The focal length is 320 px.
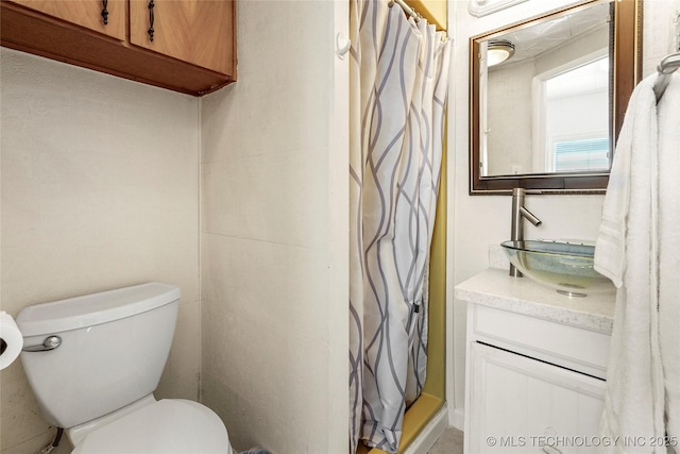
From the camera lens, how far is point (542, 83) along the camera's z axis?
127 cm

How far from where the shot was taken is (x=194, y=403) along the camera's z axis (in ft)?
3.49

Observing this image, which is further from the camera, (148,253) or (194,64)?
(148,253)

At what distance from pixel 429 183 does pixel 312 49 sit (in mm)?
706

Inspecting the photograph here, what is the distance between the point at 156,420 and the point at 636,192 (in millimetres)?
1415

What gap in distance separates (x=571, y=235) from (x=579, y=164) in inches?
10.6

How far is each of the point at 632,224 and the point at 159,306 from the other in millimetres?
1367

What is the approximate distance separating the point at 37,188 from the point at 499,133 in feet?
5.70

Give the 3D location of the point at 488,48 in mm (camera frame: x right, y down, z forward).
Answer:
(647, -779, 1392)

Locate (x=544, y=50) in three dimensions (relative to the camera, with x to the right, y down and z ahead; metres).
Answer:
(0.81, -0.70, 1.27)

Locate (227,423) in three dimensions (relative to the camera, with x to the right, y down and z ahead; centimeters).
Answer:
(-47, 82, 132)

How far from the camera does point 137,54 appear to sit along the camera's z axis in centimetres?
100

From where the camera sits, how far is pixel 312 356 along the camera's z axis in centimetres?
101

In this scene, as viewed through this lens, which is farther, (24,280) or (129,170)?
(129,170)

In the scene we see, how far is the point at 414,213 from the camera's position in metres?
1.31

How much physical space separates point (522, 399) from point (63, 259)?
1.58m

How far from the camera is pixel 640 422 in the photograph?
695 millimetres

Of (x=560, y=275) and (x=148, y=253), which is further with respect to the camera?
(x=148, y=253)

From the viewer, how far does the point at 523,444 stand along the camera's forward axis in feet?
3.19

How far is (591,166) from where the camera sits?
1166mm

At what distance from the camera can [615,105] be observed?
3.63ft
